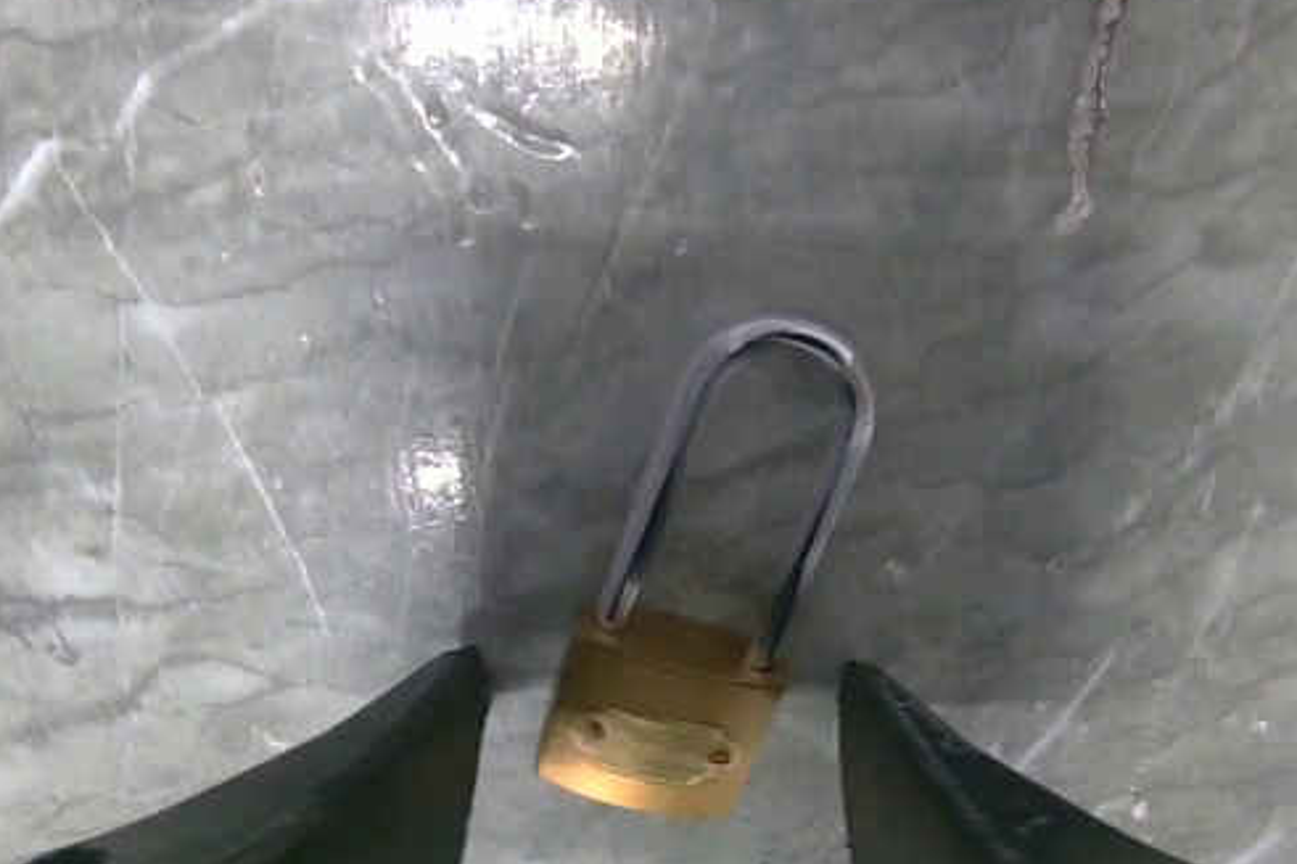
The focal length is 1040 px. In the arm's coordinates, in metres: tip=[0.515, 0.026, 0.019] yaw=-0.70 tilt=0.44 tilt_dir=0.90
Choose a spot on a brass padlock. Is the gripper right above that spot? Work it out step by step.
Brass padlock: pixel (653, 741)
Where the gripper would land: (663, 681)
Error right in the picture ≈ -0.001 m
Error up in the picture ≈ -0.005 m
Picture right, in the arm's axes = (cos(yaw), sin(yaw)) = (cos(-0.70), sin(-0.70)) = (0.765, -0.644)
Picture up, in the arm's axes = (-sin(yaw), cos(yaw)) = (0.644, 0.765)
Move = error right × picture right + error up × picture up = -0.001 × (0.765, -0.644) + (-0.005) × (0.644, 0.765) = (-0.004, -0.003) m
Goal = tip + move = (0.515, 0.026) + (-0.004, -0.003) = (0.511, 0.023) m
Length of the move = √((-0.004)² + (-0.003)²) = 0.005 m
Lined up (within 0.02 m)? 0.005 < 0.02, so yes
